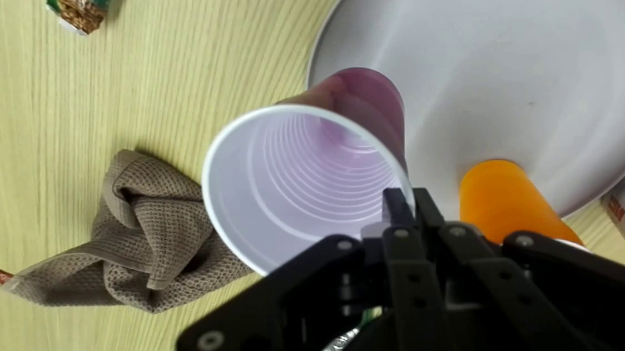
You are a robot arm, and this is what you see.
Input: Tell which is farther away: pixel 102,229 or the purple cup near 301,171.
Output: The farther one is pixel 102,229.
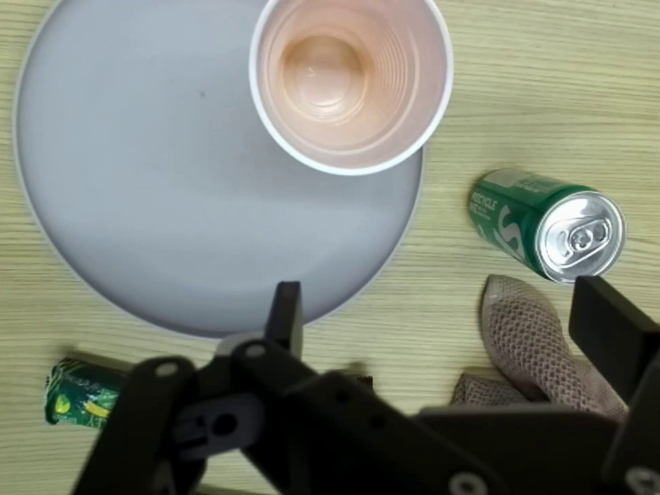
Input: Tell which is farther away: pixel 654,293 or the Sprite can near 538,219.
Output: The farther one is pixel 654,293.
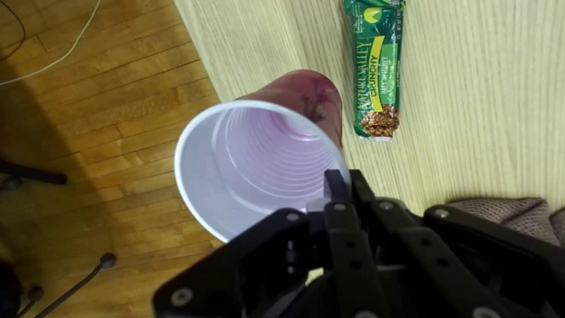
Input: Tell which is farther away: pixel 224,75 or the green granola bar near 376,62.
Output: The farther one is pixel 224,75.
